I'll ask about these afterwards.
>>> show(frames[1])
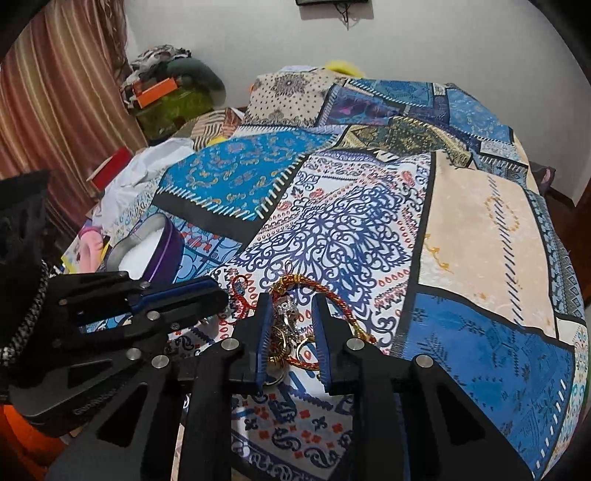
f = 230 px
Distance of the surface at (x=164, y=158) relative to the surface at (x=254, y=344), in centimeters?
Around 93.4 centimetres, point to point.
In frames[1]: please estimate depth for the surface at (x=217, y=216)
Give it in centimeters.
Depth: 26.2 centimetres.
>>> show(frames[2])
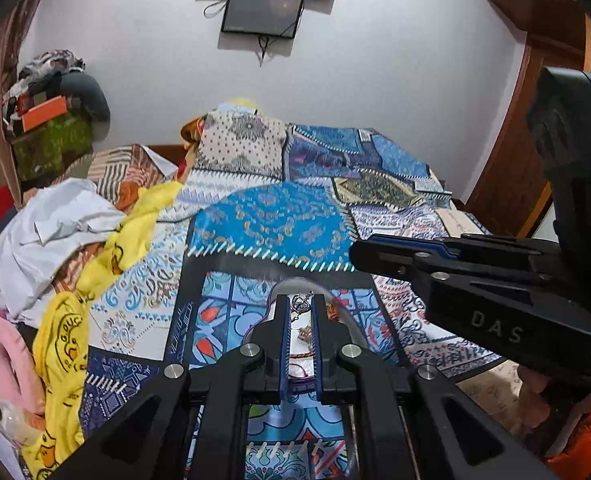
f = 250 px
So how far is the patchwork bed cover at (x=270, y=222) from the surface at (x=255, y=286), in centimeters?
About 10.5 centimetres.
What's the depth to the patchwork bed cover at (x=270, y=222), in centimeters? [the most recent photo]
Depth: 32.5 centimetres.
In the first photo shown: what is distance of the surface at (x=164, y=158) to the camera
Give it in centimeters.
It's roughly 77.9 centimetres from the lens.
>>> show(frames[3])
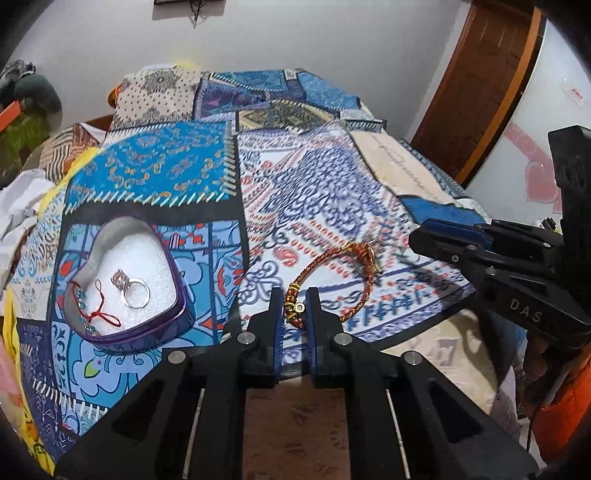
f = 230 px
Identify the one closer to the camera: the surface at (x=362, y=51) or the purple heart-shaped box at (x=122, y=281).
The purple heart-shaped box at (x=122, y=281).
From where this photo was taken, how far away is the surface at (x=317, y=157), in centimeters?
About 23.0 centimetres from the camera.
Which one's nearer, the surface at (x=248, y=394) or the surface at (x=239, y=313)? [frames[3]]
The surface at (x=248, y=394).
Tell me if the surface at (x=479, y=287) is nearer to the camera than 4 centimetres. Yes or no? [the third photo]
no
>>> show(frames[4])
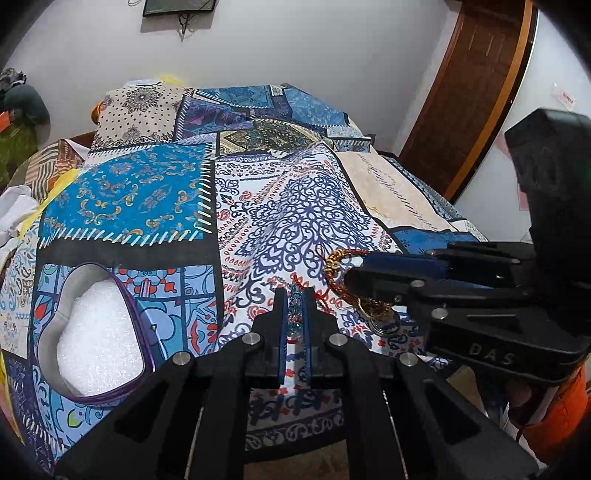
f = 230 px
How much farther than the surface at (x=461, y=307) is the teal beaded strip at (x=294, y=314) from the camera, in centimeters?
4.9 centimetres more distance.
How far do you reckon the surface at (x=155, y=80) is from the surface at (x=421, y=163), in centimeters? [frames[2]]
I'd say 143.3 centimetres.
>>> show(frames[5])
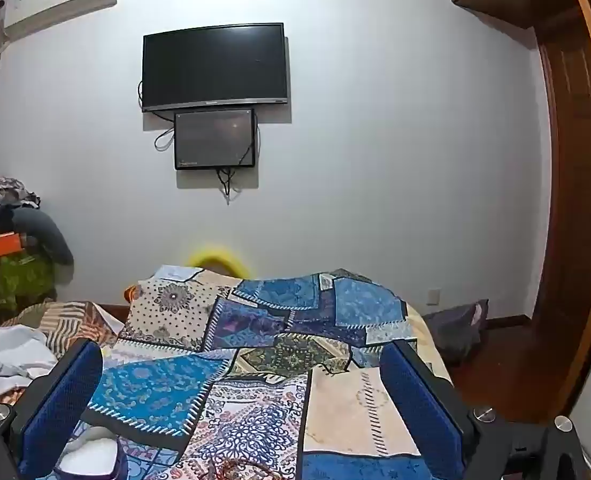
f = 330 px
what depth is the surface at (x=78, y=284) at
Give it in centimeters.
Maybe 163.4 centimetres.
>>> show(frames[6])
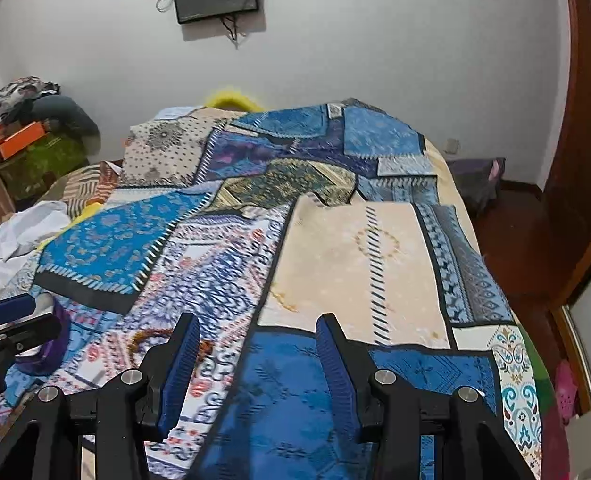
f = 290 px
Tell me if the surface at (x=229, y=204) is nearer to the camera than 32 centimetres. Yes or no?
no
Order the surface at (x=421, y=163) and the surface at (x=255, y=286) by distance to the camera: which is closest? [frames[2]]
It's the surface at (x=255, y=286).
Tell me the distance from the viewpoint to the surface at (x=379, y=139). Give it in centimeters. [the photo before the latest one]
It's roughly 160.4 centimetres from the lens.
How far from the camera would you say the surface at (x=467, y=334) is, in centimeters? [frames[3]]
The depth is 10.1 centimetres.
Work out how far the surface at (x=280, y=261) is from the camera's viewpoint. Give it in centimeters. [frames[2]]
About 27.7 centimetres.
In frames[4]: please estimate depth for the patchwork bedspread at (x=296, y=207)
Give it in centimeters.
19.0 centimetres, roughly.
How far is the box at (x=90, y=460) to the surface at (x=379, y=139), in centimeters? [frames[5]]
The distance is about 168.2 centimetres.
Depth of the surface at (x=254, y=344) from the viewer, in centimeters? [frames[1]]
Roughly 8.0 centimetres from the viewpoint.
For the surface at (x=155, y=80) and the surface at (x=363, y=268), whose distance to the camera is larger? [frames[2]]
It's the surface at (x=155, y=80).
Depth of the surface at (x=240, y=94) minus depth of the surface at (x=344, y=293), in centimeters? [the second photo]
By about 95.8 centimetres.
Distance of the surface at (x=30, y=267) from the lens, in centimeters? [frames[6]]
Around 31.5 centimetres.
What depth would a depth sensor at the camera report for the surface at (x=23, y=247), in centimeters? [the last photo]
The camera is 55.0 centimetres from the surface at (x=23, y=247).
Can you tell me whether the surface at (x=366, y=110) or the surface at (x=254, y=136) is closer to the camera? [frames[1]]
The surface at (x=254, y=136), by the look of it.
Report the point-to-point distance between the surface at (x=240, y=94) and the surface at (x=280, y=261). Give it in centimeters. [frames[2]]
Just about 131.3 centimetres.
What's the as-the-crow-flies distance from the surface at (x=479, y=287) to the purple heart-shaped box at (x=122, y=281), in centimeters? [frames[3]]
Best guess: 21.1 centimetres.
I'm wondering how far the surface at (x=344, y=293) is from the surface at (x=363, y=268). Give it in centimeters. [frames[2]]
13.6 centimetres
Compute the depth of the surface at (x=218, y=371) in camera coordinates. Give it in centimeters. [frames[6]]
18.5 centimetres or so.
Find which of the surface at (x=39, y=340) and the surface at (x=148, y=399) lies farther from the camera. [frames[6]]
The surface at (x=39, y=340) is more distant.
